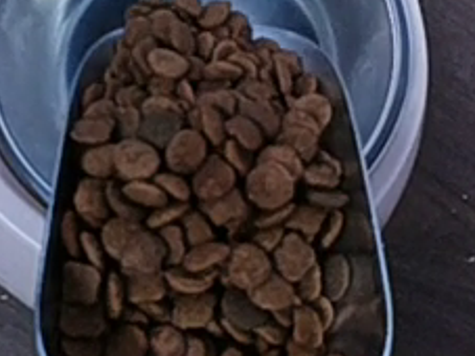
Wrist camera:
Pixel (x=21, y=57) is 4.1 centimetres above the table.
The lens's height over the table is 22.0 centimetres.
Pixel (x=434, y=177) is 0.0 centimetres above the table.
